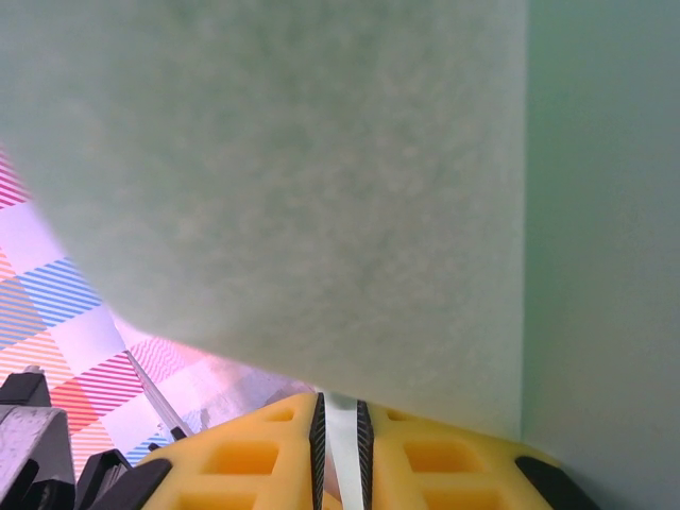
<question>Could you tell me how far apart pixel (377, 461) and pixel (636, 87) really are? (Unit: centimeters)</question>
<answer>Around 5.7 cm, point to point.</answer>
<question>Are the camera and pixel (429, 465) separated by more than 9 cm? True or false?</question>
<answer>False.</answer>
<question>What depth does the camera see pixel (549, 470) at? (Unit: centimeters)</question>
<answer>That's 5.9 cm.</answer>
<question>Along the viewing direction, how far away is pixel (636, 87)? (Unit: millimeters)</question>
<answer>Around 35 mm.</answer>
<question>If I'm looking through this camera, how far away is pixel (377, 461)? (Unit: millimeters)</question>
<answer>Maybe 63 mm.</answer>
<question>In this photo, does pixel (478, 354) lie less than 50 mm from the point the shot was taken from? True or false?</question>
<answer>False.</answer>
